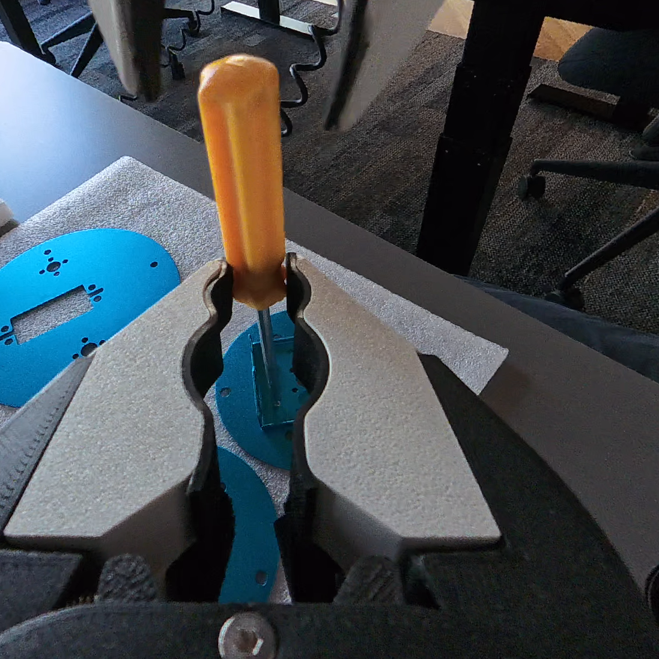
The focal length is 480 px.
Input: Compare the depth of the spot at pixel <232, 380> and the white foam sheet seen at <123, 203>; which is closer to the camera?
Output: the spot at pixel <232, 380>
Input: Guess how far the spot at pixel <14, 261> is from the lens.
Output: 26.2 cm
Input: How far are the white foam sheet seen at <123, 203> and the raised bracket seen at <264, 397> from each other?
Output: 17.6 cm
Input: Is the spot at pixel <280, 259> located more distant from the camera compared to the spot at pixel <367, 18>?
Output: yes
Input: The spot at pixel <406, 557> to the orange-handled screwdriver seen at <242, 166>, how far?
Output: 7.9 cm
